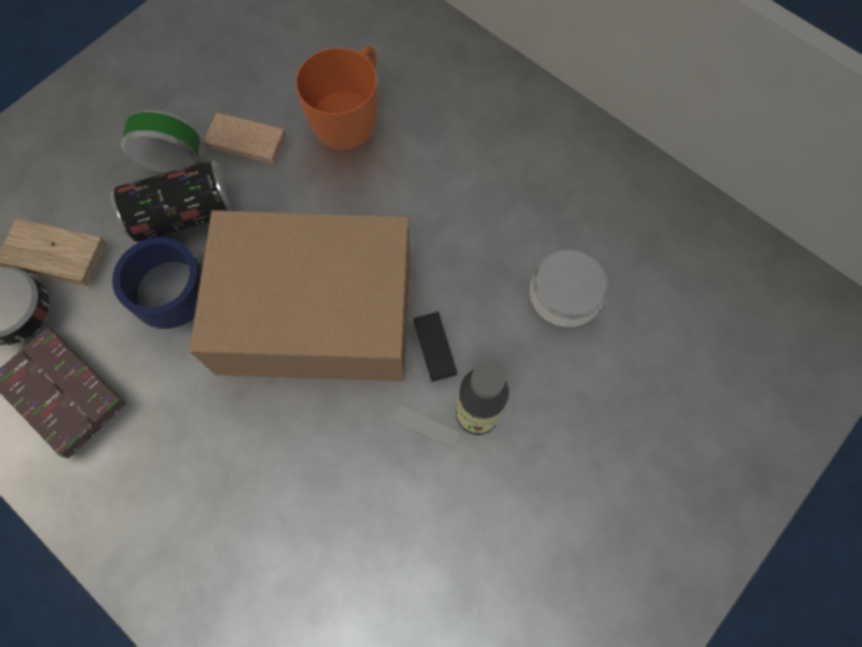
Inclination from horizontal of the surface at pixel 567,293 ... 0°
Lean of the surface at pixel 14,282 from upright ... 90°
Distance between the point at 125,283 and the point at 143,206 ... 8.8 centimetres
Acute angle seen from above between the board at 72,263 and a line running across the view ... 13°
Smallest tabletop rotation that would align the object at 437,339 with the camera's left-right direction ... 74°
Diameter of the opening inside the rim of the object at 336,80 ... 9.2 centimetres
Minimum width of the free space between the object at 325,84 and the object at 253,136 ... 3.3 centimetres
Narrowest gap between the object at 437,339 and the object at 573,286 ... 10.7 centimetres
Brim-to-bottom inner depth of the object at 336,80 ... 7.2 centimetres
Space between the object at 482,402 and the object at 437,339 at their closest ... 2.5 centimetres
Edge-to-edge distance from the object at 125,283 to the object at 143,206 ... 1.5 centimetres
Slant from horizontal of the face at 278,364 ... 90°
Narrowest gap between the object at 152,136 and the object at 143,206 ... 1.3 centimetres
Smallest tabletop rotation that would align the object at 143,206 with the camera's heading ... 71°
